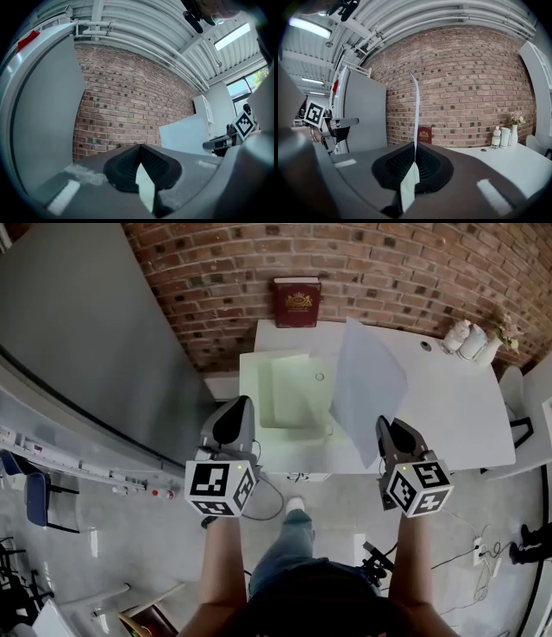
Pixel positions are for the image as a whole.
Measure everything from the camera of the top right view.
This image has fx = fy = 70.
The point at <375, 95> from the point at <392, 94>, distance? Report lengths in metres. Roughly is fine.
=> about 0.24 metres
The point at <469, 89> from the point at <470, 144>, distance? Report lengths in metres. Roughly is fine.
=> about 0.53 metres
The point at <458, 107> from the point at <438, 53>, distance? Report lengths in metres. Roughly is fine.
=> about 0.68 metres
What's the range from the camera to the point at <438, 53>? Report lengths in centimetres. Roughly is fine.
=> about 64 centimetres
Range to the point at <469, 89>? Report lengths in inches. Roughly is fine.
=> about 20 inches
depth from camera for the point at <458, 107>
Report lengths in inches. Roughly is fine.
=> about 22 inches
